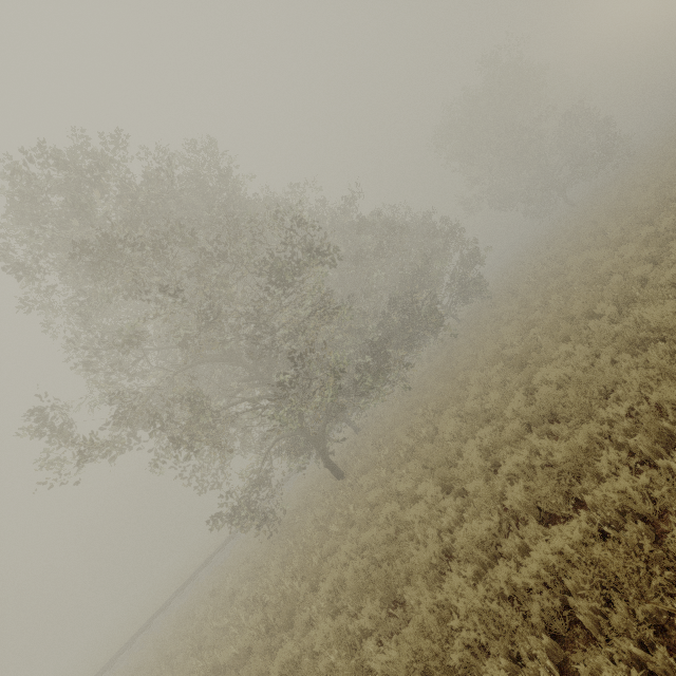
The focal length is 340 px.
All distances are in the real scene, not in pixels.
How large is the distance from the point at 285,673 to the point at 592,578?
6.14m

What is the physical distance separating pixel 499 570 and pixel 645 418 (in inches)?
117

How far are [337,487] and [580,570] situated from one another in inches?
459

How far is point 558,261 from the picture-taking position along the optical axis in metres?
19.6

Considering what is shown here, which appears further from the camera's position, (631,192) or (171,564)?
(171,564)

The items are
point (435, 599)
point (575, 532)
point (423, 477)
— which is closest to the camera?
point (575, 532)

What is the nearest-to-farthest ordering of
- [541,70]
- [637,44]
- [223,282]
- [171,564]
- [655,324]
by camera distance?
1. [655,324]
2. [223,282]
3. [541,70]
4. [171,564]
5. [637,44]

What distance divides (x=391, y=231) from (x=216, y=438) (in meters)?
15.2

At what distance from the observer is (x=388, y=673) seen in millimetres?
4879

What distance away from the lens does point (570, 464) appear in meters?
5.27

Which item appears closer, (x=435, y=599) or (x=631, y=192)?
(x=435, y=599)

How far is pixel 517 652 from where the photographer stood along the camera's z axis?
4.09 m

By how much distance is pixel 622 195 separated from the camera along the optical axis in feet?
64.2

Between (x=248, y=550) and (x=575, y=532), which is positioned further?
(x=248, y=550)

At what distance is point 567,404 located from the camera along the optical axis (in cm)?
695

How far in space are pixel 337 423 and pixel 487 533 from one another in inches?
607

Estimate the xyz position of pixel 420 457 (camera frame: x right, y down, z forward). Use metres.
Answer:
(2.55, 3.68, 10.38)

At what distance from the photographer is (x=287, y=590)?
9.78m

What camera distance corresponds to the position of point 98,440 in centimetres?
1062

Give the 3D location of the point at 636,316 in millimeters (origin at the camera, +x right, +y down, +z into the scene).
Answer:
(6576, -477, 7449)
